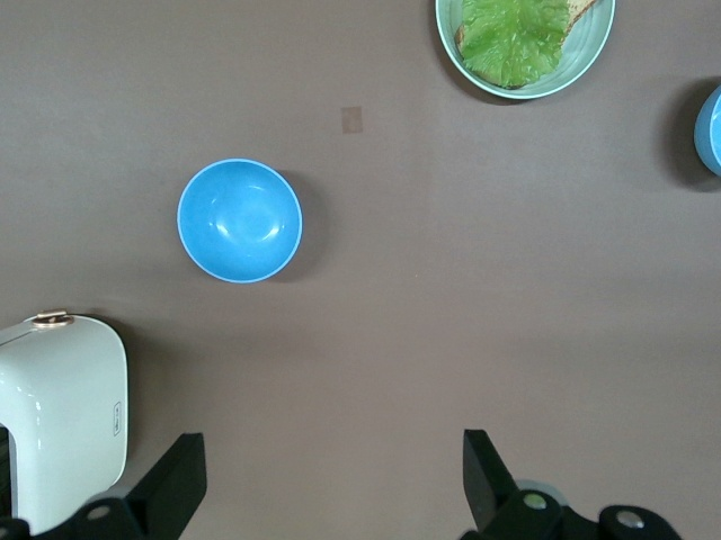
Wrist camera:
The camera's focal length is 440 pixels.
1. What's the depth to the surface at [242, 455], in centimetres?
57.8 centimetres
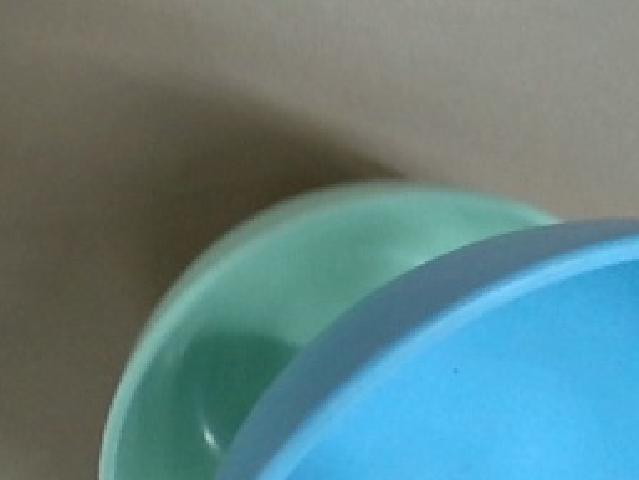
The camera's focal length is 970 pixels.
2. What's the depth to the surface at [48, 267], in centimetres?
24.3 centimetres
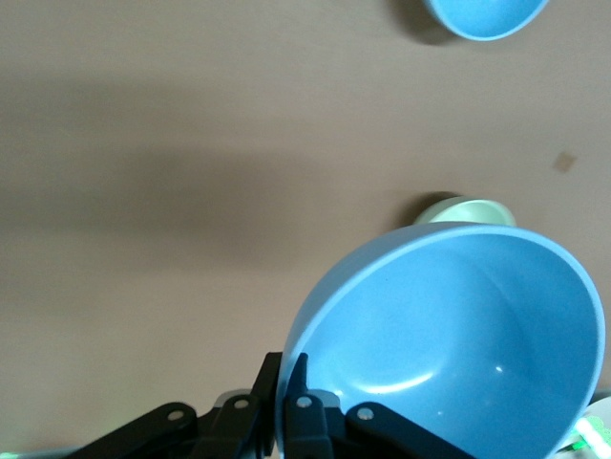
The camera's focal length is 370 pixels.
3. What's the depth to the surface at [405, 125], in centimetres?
41.8 centimetres
